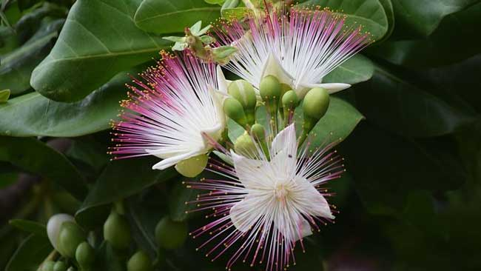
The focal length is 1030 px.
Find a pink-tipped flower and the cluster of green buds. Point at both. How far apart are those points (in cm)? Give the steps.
Pink-tipped flower: at (291, 47), depth ≈ 87.1 cm
Cluster of green buds: at (274, 109), depth ≈ 83.3 cm
Difference in the image plane ≈ 5.6 cm
Depth difference = 87.1 − 83.3 = 3.8 cm
Distance = √(difference in the image plane² + depth difference²) = √(5.6² + 3.8²) = 6.8 cm
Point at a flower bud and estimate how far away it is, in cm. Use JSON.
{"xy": [244, 98], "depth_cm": 82.8}
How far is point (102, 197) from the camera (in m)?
1.015
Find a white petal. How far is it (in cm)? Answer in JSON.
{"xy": [285, 150], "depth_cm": 80.0}
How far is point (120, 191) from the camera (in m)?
1.005
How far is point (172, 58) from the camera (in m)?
0.874
